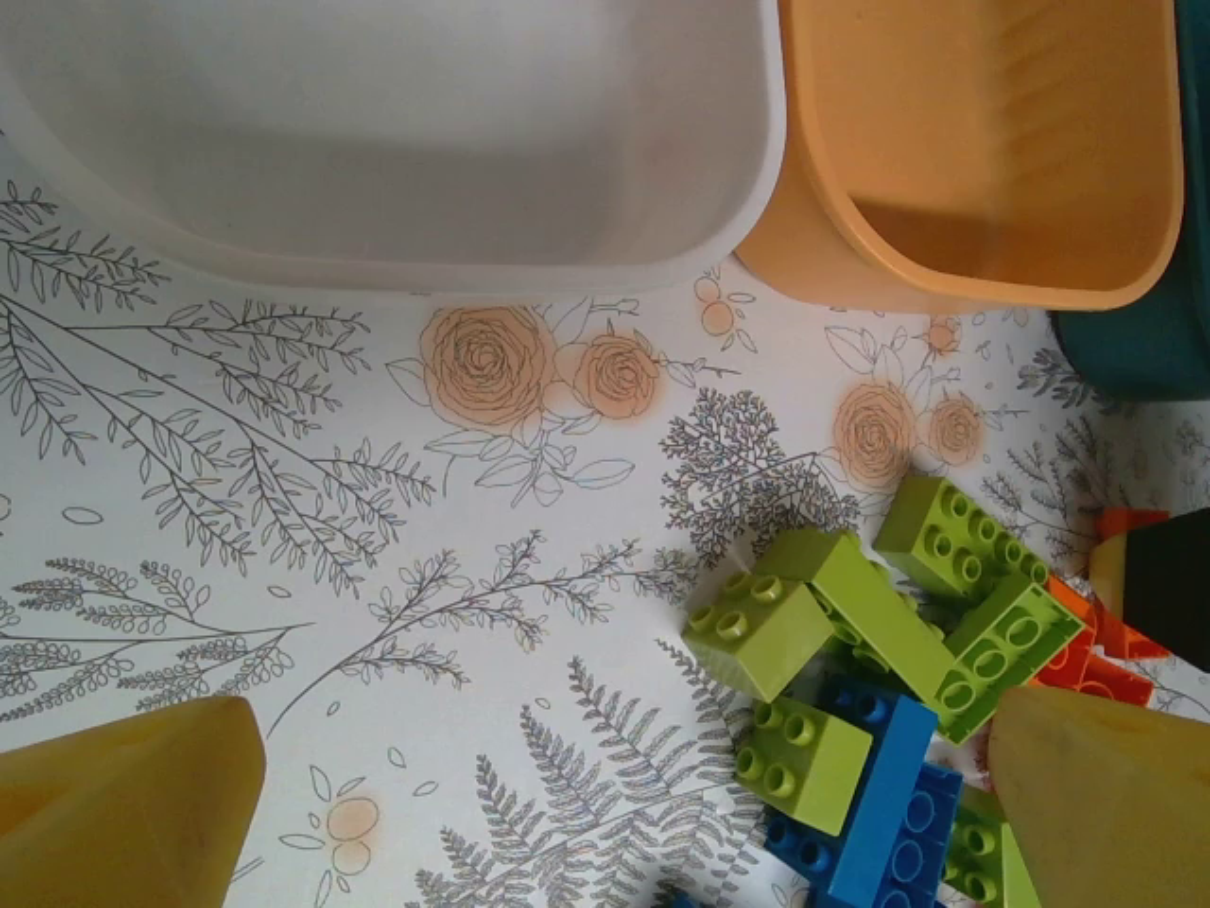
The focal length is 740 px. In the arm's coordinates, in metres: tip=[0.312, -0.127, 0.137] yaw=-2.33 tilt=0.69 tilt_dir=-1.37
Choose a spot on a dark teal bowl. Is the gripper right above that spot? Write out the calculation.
Dark teal bowl: at (1144, 350)
Where the gripper would land: (433, 619)
Offset right in the picture ≈ 0.263 m
Offset up in the picture ≈ 0.089 m
Picture right, in the arm's axes = (cos(yaw), sin(yaw)) = (cos(-2.33), sin(-2.33)) = (-0.688, -0.725)
Picture up, in the arm's axes = (-sin(yaw), cos(yaw)) = (0.725, -0.688)
Move = offset right × picture right + offset up × picture up = 0.263 × (-0.688, -0.725) + 0.089 × (0.725, -0.688) = (-0.116, -0.252) m
New position = tip + move = (0.312, -0.127) + (-0.116, -0.252) = (0.196, -0.379) m
Length of the move = √((-0.116)² + (-0.252)²) = 0.277 m
Lined up (within 0.02 m)? 0.277 ≥ 0.02, so no
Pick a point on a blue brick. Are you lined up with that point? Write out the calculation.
Blue brick: at (914, 874)
Where the gripper would land: (433, 619)
Offset right in the picture ≈ 0.153 m
Offset up in the picture ≈ -0.092 m
Picture right, in the arm's axes = (cos(yaw), sin(yaw)) = (cos(-2.33), sin(-2.33)) = (-0.688, -0.725)
Picture up, in the arm's axes = (-sin(yaw), cos(yaw)) = (0.725, -0.688)
Move = offset right × picture right + offset up × picture up = 0.153 × (-0.688, -0.725) + (-0.092) × (0.725, -0.688) = (-0.172, -0.048) m
New position = tip + move = (0.312, -0.127) + (-0.172, -0.048) = (0.140, -0.175) m
Length of the move = √((-0.172)² + (-0.048)²) = 0.179 m
Lined up (within 0.02 m)? 0.179 ≥ 0.02, so no
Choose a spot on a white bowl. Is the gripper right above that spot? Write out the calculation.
White bowl: at (473, 146)
Where the gripper would land: (433, 619)
Offset right in the picture ≈ 0.008 m
Offset up in the picture ≈ 0.135 m
Picture right, in the arm's axes = (cos(yaw), sin(yaw)) = (cos(-2.33), sin(-2.33)) = (-0.688, -0.725)
Picture up, in the arm's axes = (-sin(yaw), cos(yaw)) = (0.725, -0.688)
Move = offset right × picture right + offset up × picture up = 0.008 × (-0.688, -0.725) + 0.135 × (0.725, -0.688) = (0.092, -0.099) m
New position = tip + move = (0.312, -0.127) + (0.092, -0.099) = (0.404, -0.226) m
Length of the move = √(0.092² + (-0.099)²) = 0.135 m
Lined up (within 0.02 m)? 0.135 ≥ 0.02, so no
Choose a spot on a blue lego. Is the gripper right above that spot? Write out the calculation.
Blue lego: at (842, 865)
Where the gripper would land: (433, 619)
Offset right in the picture ≈ 0.115 m
Offset up in the picture ≈ -0.077 m
Picture right, in the arm's axes = (cos(yaw), sin(yaw)) = (cos(-2.33), sin(-2.33)) = (-0.688, -0.725)
Picture up, in the arm's axes = (-sin(yaw), cos(yaw)) = (0.725, -0.688)
Move = offset right × picture right + offset up × picture up = 0.115 × (-0.688, -0.725) + (-0.077) × (0.725, -0.688) = (-0.135, -0.030) m
New position = tip + move = (0.312, -0.127) + (-0.135, -0.030) = (0.177, -0.157) m
Length of the move = √((-0.135)² + (-0.030)²) = 0.138 m
Lined up (within 0.02 m)? 0.138 ≥ 0.02, so no
